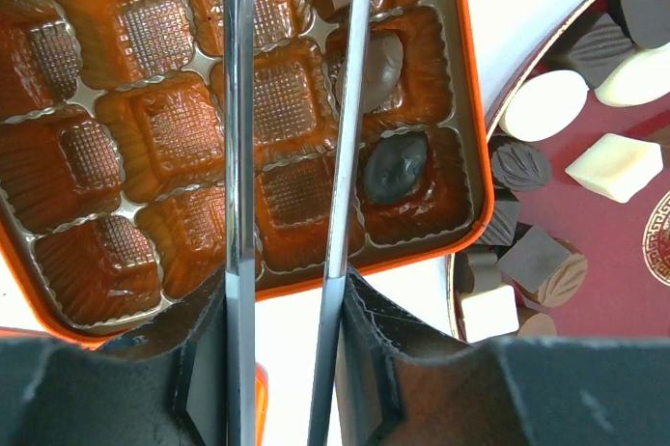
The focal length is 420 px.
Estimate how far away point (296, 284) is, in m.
0.164
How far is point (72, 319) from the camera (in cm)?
17.0
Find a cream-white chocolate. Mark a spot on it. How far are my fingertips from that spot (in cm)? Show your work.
Where the fingertips would meet: pixel (285, 262), depth ≈ 15.0 cm
Cream-white chocolate: pixel (614, 170), depth ≈ 18.9 cm
Ahead = object depth − fingertip depth = 18.9 − 15.0 = 3.9 cm
Right of the fingertips ≈ 15.0 cm
Down from the fingertips ≈ -3.8 cm
Total distance = √(ahead² + right² + down²) = √(3.9² + 15.0² + (-3.8)²) = 16.0 cm
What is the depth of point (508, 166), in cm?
19.2
